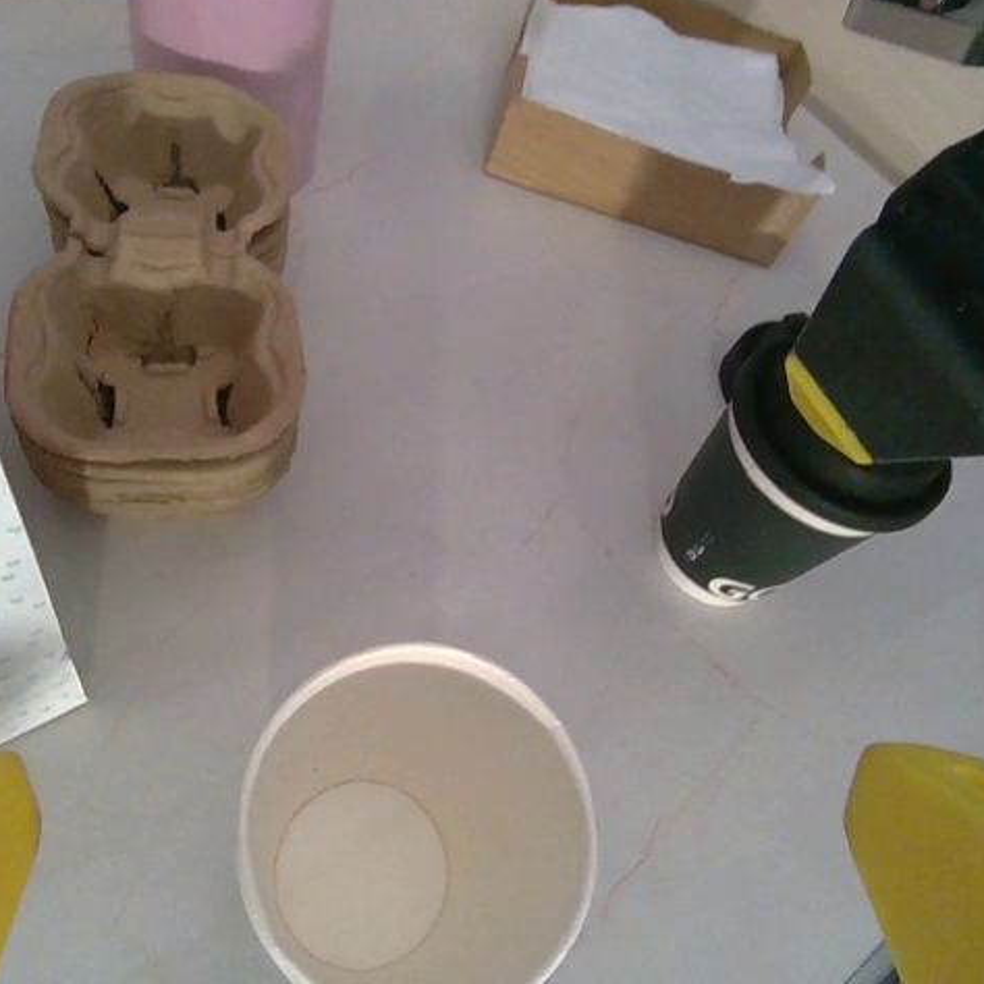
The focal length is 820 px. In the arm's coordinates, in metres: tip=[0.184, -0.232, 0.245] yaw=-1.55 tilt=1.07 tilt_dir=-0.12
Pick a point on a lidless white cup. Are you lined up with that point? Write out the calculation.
Lidless white cup: at (418, 827)
Where the gripper would land if lowered vertically: (278, 956)
Gap right in the image ≈ 0.044 m
Gap up in the image ≈ 0.039 m
Image right, in the arm's axes = (cos(yaw), sin(yaw)) = (cos(-1.55), sin(-1.55)) = (0.021, -1.000)
Image up, in the arm's axes = (-sin(yaw), cos(yaw)) = (1.000, 0.021)
Move = gap right × image right + gap up × image up = 0.044 × (0.021, -1.000) + 0.039 × (1.000, 0.021) = (0.040, -0.043) m
New position = tip + move = (0.184, -0.232) + (0.040, -0.043) = (0.224, -0.275) m
Distance to move = √(0.040² + (-0.043)²) = 0.059 m
Lined up (within 0.02 m)? 0.059 ≥ 0.02, so no
